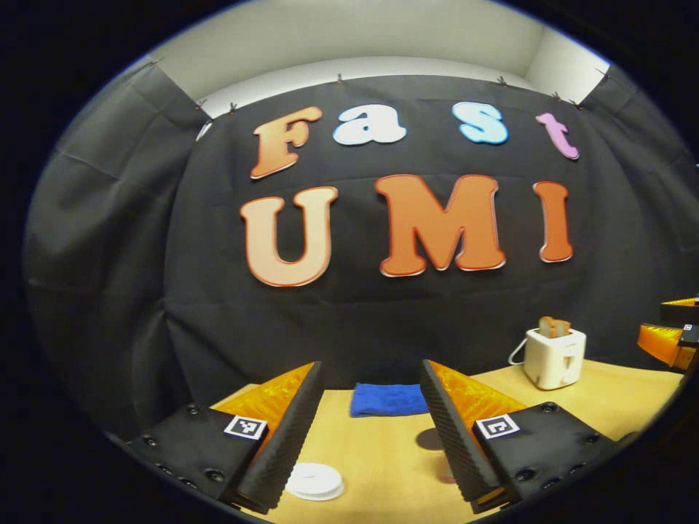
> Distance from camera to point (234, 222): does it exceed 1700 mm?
No
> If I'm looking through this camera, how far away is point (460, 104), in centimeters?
Looks like 61.4 cm.
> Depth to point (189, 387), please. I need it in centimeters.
58.8 cm or so.
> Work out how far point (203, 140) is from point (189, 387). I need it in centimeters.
Around 118.6 cm, point to point.
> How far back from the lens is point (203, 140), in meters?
0.795 m, roughly.
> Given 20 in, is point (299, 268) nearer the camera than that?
No
